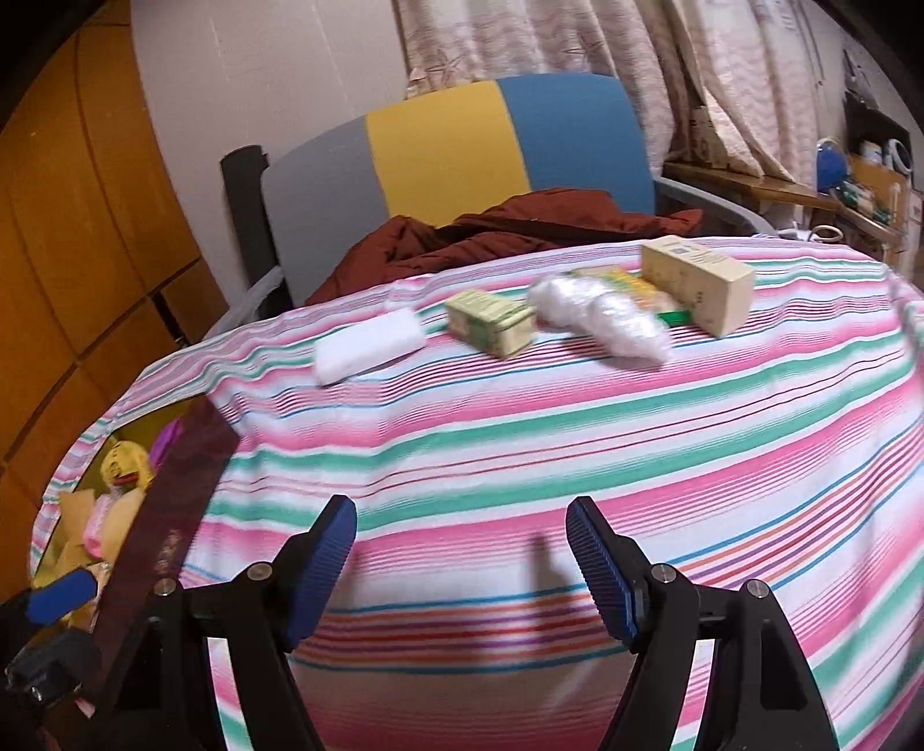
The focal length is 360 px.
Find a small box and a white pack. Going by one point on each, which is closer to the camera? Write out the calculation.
Small box: at (491, 321), depth ≈ 23.8 cm
White pack: at (369, 346), depth ≈ 28.2 cm
Compare the depths: 23.8 < 28.2
Closer to the camera: small box
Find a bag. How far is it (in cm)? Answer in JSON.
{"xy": [606, 323], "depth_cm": 21.0}
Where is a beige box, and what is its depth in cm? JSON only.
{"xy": [699, 283], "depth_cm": 21.6}
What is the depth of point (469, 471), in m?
0.19
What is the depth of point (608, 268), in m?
0.29
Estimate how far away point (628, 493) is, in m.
0.15
